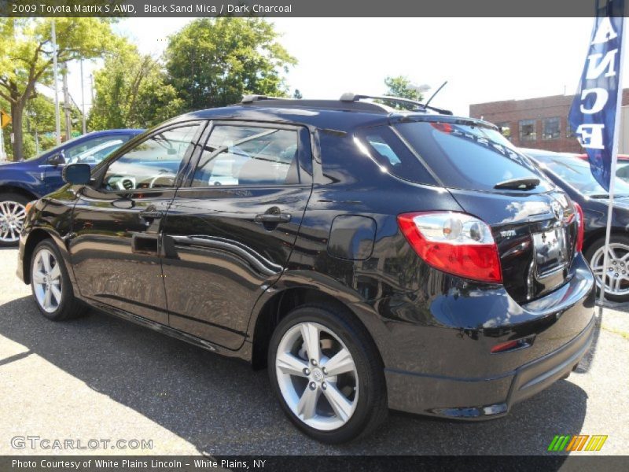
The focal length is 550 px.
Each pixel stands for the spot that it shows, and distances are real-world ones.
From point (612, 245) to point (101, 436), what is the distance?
503 cm

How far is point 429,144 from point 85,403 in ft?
8.01

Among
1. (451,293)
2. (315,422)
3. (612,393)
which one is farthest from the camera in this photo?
(612,393)

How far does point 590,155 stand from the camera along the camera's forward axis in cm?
504

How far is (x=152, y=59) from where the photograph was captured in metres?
38.5

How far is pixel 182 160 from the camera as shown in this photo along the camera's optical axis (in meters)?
3.52

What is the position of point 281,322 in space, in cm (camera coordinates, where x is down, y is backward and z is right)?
(45, -287, -17)

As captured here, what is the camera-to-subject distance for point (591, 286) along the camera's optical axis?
2.96 meters

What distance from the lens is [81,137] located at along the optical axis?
8359 mm

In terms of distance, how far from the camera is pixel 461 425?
303 centimetres

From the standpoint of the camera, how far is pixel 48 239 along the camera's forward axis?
463 cm

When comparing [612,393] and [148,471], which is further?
[612,393]

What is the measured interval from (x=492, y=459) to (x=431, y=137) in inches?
63.8

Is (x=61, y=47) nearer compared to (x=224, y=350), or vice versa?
(x=224, y=350)

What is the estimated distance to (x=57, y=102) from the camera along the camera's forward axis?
29.8m

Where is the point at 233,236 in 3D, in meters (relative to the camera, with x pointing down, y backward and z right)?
(0.00, -3.02, -0.45)

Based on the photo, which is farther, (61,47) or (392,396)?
(61,47)

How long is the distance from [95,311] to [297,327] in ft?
9.34

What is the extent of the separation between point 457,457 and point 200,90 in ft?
135

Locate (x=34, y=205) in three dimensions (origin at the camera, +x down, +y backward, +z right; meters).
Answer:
(-0.26, -4.76, -2.43)

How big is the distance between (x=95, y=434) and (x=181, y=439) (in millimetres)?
464

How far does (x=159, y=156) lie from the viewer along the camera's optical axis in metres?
3.80

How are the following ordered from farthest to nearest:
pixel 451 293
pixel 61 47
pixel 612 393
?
1. pixel 61 47
2. pixel 612 393
3. pixel 451 293
